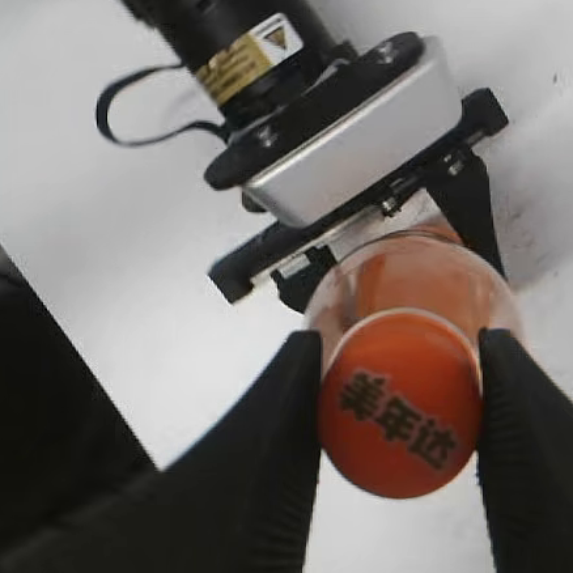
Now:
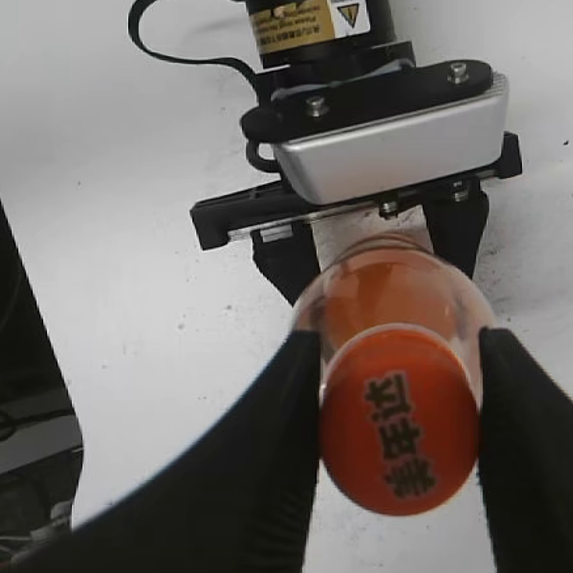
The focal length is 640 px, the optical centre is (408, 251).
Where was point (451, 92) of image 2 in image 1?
[387, 73]
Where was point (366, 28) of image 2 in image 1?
[299, 45]
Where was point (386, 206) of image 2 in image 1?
[385, 204]
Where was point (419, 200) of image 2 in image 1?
[415, 188]
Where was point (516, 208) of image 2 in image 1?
[528, 160]
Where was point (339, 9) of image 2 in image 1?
[266, 38]
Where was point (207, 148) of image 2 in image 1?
[214, 213]
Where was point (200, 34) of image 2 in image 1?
[170, 109]
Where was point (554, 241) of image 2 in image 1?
out of view
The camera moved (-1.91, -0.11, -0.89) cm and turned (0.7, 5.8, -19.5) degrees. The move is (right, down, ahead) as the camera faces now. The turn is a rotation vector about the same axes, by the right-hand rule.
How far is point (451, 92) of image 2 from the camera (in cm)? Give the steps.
Match in image 1: (387, 73)
Lens distortion: small
Corrected for the turn = (387, 73) rotated by (-0.7, -5.8, 19.5) degrees = (383, 73)
Shift in x = 383 − 451 = -68 px
Pixels from centre = 383 − 408 = -25 px
Depth = (focal length × move right − pixels from centre × move ahead) ÷ shift = (640 × (-1.91) − (-25) × (-0.89)) ÷ (-68) = (-1222.4 − 22.25) ÷ (-68) = -1244.65 ÷ (-68) = 18.3 cm
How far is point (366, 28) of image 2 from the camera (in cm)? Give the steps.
Match in image 1: (299, 45)
Lens distortion: small
Corrected for the turn = (299, 45) rotated by (-0.7, -5.8, 19.5) degrees = (308, 14)
Shift in x = 308 − 366 = -58 px
Pixels from centre = 308 − 408 = -100 px
Depth = (focal length × move right − pixels from centre × move ahead) ÷ shift = (640 × (-1.91) − (-100) × (-0.89)) ÷ (-58) = (-1222.4 − 89) ÷ (-58) = -1311.4 ÷ (-58) = 22.6 cm
